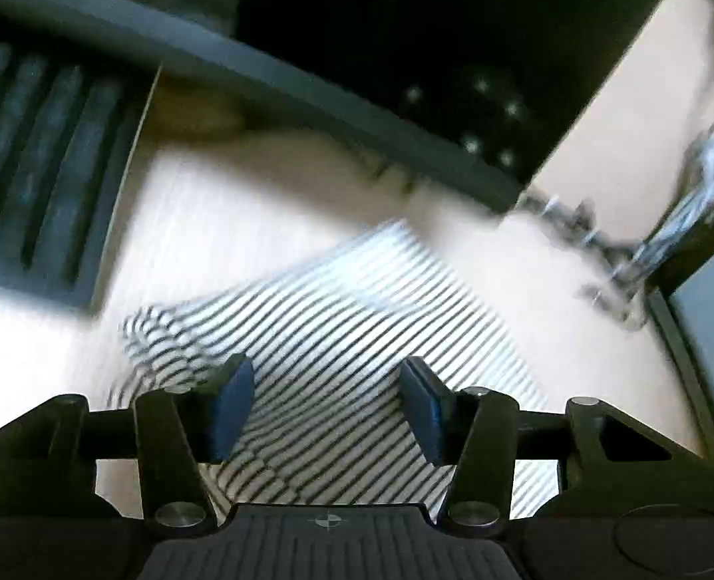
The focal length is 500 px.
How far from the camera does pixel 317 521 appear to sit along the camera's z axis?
0.211ft

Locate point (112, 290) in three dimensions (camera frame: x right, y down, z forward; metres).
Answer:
(-0.107, 0.001, 0.200)

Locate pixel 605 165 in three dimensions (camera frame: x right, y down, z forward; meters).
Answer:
(0.262, -0.126, 0.466)

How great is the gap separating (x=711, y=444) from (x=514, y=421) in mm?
436

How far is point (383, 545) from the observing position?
0.059 m

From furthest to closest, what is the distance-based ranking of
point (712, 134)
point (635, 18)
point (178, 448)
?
point (712, 134) > point (635, 18) > point (178, 448)

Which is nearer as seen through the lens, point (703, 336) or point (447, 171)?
point (447, 171)

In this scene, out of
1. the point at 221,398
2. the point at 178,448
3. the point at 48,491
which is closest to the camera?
the point at 48,491

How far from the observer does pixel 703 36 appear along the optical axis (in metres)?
0.358

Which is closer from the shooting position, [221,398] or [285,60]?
[221,398]

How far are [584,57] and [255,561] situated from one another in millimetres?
211

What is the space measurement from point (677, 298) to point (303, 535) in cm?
53.2

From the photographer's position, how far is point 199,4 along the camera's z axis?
0.542ft

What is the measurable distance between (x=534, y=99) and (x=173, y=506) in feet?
0.664

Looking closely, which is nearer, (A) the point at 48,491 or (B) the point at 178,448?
(A) the point at 48,491

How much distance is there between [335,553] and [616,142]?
1.668 ft

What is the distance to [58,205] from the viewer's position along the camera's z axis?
18.7 centimetres

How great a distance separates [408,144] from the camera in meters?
0.207

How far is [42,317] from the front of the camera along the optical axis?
186 mm

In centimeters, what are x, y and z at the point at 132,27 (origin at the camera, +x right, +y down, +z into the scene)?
(-8.8, -10.5, 16.4)

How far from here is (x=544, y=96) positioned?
0.636 feet

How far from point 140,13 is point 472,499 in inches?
7.81

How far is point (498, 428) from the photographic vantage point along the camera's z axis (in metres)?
0.091
